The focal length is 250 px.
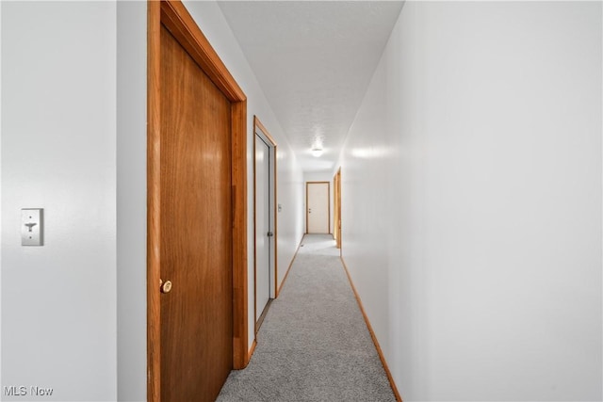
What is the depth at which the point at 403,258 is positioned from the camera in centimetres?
149

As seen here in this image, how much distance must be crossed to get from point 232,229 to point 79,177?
113cm

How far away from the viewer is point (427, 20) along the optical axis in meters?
1.15

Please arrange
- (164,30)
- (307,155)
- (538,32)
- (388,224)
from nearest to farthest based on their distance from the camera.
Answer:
1. (538,32)
2. (164,30)
3. (388,224)
4. (307,155)

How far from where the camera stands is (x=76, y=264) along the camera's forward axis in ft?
2.64

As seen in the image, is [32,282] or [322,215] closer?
[32,282]

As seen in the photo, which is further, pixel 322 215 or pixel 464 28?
pixel 322 215

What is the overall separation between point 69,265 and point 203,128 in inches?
34.8

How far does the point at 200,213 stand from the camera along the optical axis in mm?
1358

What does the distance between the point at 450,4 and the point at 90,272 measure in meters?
1.61

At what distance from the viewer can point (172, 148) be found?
1097 millimetres

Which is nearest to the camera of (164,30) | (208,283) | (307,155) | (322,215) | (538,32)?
(538,32)

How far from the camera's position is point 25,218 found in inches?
31.0

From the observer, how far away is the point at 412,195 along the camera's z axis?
4.43 ft

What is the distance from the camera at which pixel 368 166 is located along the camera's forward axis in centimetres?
258

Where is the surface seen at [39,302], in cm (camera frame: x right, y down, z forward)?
(-83, 32, 79)

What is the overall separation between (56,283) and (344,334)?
223cm

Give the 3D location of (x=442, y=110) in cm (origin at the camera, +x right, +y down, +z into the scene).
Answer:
(59, -38, 104)

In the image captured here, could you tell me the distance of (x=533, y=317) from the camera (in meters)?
0.67

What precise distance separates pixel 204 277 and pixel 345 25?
1801 millimetres

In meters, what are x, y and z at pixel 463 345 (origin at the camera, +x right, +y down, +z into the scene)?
(0.59, 0.53, 0.91)

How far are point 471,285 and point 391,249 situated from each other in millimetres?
876

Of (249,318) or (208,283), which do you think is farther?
(249,318)
